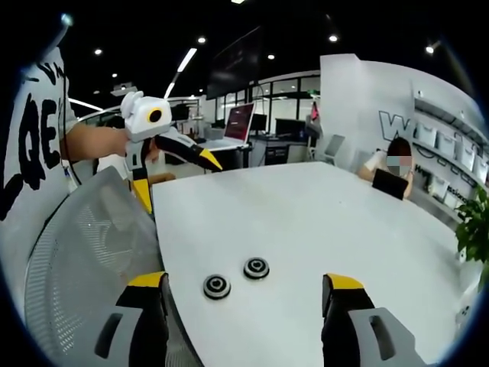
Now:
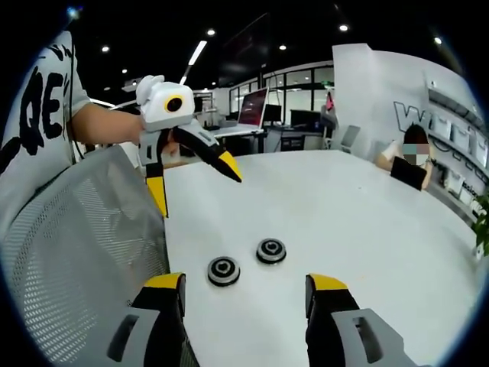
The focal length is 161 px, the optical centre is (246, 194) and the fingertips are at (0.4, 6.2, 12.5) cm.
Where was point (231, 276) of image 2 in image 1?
[223, 291]
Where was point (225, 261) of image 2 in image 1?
[217, 278]
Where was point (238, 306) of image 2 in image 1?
[231, 318]
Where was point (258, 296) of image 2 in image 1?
[247, 307]
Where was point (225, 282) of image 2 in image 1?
[219, 296]
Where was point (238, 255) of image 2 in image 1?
[227, 272]
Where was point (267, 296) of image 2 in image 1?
[254, 307]
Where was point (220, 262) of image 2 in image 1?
[213, 279]
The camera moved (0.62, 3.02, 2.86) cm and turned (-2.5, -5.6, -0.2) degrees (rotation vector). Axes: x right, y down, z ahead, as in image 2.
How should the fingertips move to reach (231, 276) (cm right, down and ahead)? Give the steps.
Same point in image 1: (223, 291)
Lens distortion: too large to triangulate
Depth by eye ≈ 18.4 cm
Right of the camera ≈ -1.8 cm
Down from the camera ≈ 10.3 cm
From the fingertips = (right, down, depth) - fingertips = (-1.8, 10.3, 18.4) - (0.4, 6.2, 12.5) = (-2.2, 4.1, 5.9) cm
Between the fingers? no
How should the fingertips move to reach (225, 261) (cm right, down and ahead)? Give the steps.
Same point in image 1: (217, 278)
Lens distortion: too large to triangulate
Depth by eye ≈ 20.6 cm
Right of the camera ≈ -2.9 cm
Down from the camera ≈ 9.0 cm
From the fingertips = (right, down, depth) - fingertips = (-2.9, 9.0, 20.6) - (0.4, 6.2, 12.5) = (-3.3, 2.8, 8.1) cm
Between the fingers? no
